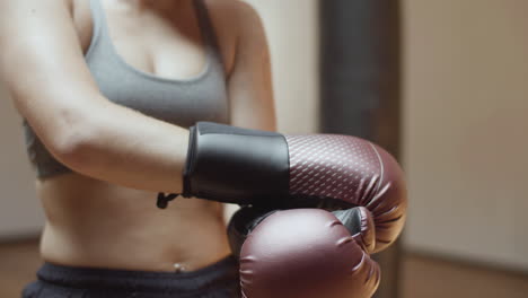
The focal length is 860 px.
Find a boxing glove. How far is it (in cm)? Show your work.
Pixel: (296, 174)
Opposite edges: (187, 156), (404, 190)
Size in pixels = sqrt((404 - 187)^2 + (190 - 156)^2) = 220 px
Real size ≈ 27.0 cm
Distance from the camera = focal length * real size / size in pixels = 860 * 27.0 / 220 = 105.5 cm
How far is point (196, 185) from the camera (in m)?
1.040
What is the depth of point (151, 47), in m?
1.297
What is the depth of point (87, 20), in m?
1.215
